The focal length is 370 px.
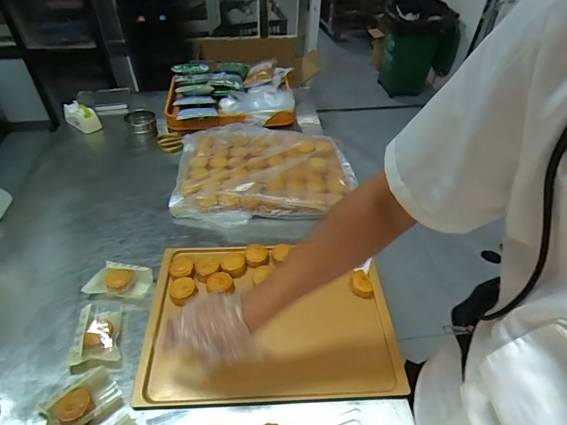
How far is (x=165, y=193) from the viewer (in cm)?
90.5

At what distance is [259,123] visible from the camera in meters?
1.09

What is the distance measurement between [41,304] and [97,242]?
0.504 feet

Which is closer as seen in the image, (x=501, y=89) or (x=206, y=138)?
(x=501, y=89)

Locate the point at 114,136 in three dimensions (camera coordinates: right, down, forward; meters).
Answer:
(-0.503, -0.225, 1.105)

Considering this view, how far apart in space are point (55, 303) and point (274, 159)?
57.2 cm

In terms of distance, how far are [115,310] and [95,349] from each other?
8.9cm

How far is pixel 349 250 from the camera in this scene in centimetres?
46.0

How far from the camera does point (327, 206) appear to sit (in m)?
0.84

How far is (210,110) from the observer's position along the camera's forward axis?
1.07 metres

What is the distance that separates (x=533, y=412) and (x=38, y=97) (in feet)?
8.74

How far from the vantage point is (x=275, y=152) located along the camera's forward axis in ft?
3.23

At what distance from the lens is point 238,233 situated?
878 millimetres

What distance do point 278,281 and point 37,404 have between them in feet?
1.38

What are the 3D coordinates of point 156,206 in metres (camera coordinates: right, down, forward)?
(-0.302, -0.016, 0.880)

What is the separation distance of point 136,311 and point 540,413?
630 millimetres

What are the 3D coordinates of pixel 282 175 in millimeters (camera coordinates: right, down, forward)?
(-1, -89, 895)

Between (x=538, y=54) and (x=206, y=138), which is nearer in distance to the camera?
(x=538, y=54)

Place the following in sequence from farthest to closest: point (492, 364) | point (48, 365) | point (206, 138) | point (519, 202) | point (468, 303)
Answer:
point (206, 138) → point (48, 365) → point (468, 303) → point (492, 364) → point (519, 202)

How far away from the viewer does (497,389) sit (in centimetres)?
29.7

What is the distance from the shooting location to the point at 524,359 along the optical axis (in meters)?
0.28

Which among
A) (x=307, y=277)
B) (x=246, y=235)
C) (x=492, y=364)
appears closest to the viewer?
(x=492, y=364)

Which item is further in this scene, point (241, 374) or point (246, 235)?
point (246, 235)
